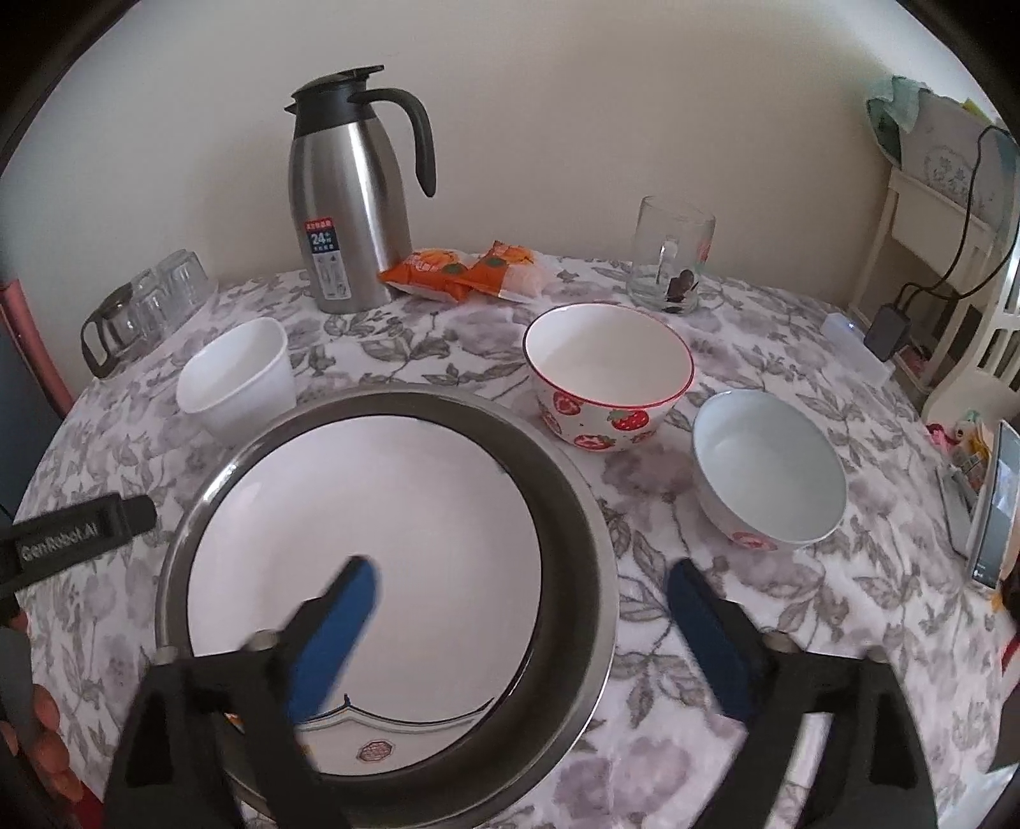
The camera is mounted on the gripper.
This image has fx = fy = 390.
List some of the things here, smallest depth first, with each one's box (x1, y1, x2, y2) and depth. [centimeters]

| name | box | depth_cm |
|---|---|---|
| stainless steel basin | [156, 386, 618, 828] | 12.0 |
| white plate | [188, 416, 541, 775] | 18.5 |
| strawberry print bowl | [692, 390, 847, 551] | 22.8 |
| strawberry print bowl | [523, 302, 694, 452] | 30.7 |
| white plastic cup | [176, 318, 296, 446] | 30.9 |
| clear drinking glass | [627, 196, 716, 313] | 31.3 |
| orange snack packet | [456, 241, 555, 302] | 36.1 |
| orange snack packet | [379, 249, 473, 302] | 37.0 |

